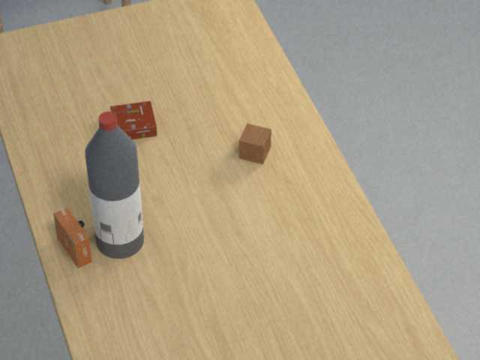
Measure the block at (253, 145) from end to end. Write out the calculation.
Actual size ≈ 6.8 cm
Endpoints: (250, 160), (259, 126)
Size in the image = sqrt((259 - 250)^2 + (160 - 126)^2) = 35 px
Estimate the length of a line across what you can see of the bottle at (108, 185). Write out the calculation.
Actual size ≈ 8.6 cm
Endpoints: (89, 187), (139, 183)
Size in the image = sqrt((139 - 89)^2 + (187 - 183)^2) = 50 px
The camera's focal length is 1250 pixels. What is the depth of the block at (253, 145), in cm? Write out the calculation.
Distance = focal length * actual size / size in the image = 1250 * 6.8 / 35 = 242.9 cm
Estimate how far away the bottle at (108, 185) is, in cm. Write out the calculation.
Distance = focal length * actual size / size in the image = 1250 * 8.6 / 50 = 215.0 cm
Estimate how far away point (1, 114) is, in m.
2.510
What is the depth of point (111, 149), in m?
2.074
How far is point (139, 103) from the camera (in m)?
2.492
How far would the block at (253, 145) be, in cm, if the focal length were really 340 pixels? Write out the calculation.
Distance = focal length * actual size / size in the image = 340 * 6.8 / 35 = 66.1 cm
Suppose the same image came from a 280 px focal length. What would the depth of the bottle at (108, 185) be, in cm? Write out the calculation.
Distance = focal length * actual size / size in the image = 280 * 8.6 / 50 = 48.2 cm
